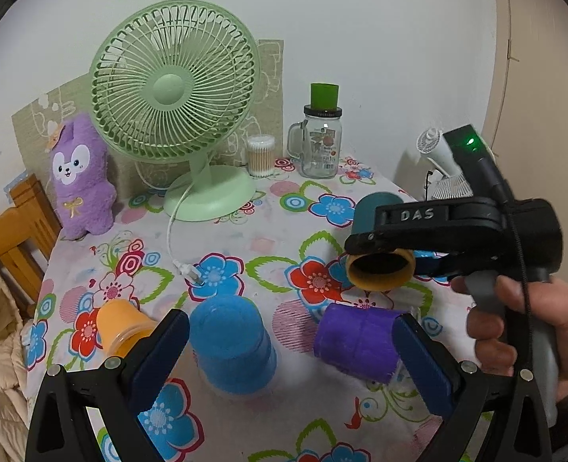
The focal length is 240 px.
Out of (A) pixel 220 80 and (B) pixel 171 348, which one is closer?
(B) pixel 171 348

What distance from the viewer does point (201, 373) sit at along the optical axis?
0.193 metres

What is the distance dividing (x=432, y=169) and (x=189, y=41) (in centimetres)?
72.3

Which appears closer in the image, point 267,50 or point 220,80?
point 220,80

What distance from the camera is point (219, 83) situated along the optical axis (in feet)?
0.785

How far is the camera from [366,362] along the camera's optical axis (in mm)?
159

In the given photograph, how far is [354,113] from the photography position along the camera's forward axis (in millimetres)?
584

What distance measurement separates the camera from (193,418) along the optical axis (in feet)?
0.515

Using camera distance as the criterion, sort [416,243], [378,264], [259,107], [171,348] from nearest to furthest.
[171,348], [416,243], [378,264], [259,107]

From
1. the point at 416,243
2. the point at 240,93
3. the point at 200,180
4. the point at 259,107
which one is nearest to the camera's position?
the point at 416,243

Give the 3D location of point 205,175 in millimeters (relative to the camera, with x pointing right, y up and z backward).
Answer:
(-134, 96, -395)

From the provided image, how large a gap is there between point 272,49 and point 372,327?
518 millimetres

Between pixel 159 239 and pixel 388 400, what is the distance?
36.4 cm

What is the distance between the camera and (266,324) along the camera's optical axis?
23.9 cm

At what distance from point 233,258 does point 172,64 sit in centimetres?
25.1

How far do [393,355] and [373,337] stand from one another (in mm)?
21

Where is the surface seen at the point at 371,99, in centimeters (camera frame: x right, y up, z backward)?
(23.8, 36.8, -57.5)

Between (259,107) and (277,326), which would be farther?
(259,107)

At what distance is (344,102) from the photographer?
0.551m

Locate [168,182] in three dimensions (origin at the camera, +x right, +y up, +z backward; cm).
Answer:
(-24.8, 10.6, -47.7)

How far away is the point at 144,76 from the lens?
0.633ft

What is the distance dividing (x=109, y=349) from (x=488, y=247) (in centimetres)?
27.5

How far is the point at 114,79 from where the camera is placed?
7.29 inches
